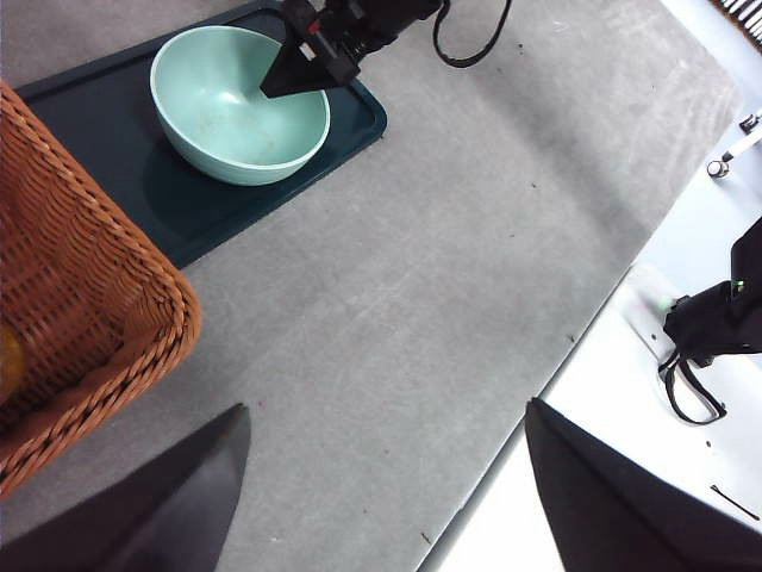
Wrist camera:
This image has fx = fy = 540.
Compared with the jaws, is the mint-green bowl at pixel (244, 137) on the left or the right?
Left
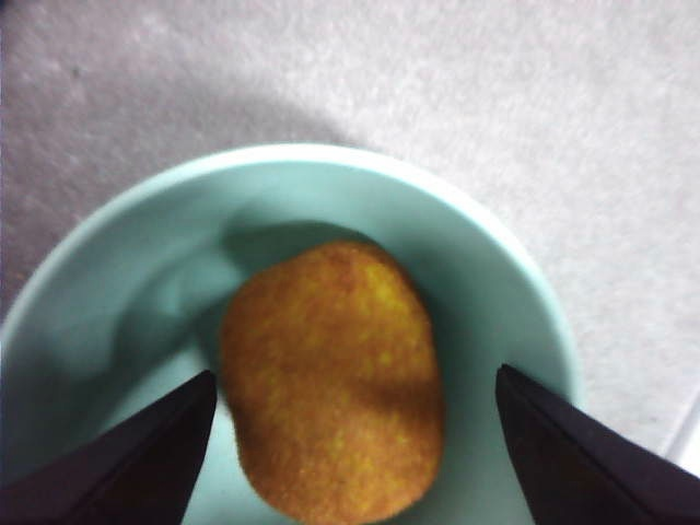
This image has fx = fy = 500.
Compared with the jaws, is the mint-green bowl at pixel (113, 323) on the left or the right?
Left
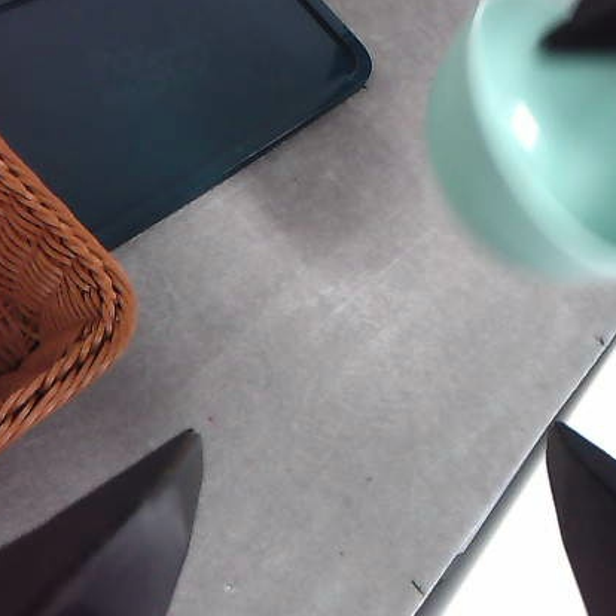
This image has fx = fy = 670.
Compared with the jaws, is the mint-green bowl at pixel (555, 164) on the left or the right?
Right
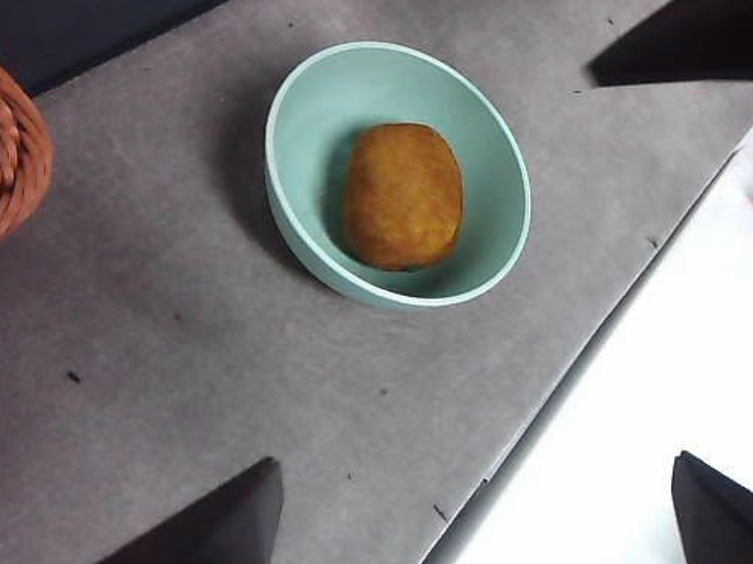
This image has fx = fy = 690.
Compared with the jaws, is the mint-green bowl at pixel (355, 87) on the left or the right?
Left
